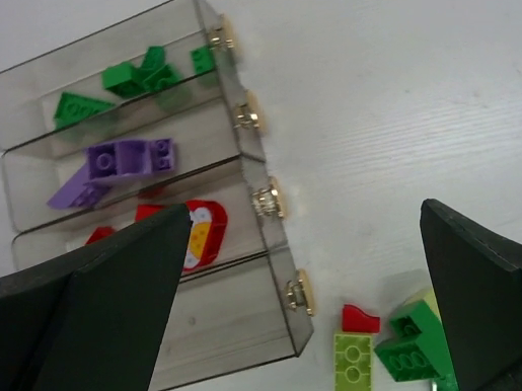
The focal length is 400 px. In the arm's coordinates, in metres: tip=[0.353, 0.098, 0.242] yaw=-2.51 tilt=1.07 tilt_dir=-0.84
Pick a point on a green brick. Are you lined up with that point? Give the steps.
Green brick: pixel (353, 347)
Spot straight below the gripper: (358, 224)
Offset right in the picture: about -0.007 m
Offset up in the picture: about -0.103 m
Picture right, in the arm's axes = (cos(yaw), sin(yaw)) = (cos(-2.51), sin(-2.51)) = (-0.807, -0.590)
Picture up, in the arm's axes = (-sin(yaw), cos(yaw)) = (0.590, -0.807)
Move = offset right * picture right + offset up * picture up = -0.007 * (-0.807, -0.590) + (-0.103) * (0.590, -0.807) = (-0.055, 0.087) m
New position = tip + move = (0.353, 0.098) + (-0.055, 0.087) = (0.298, 0.185) m
Distance to move = sqrt((-0.055)^2 + 0.087^2) = 0.103 m
Lined up (within 0.02 m)? 0.103 >= 0.02, so no
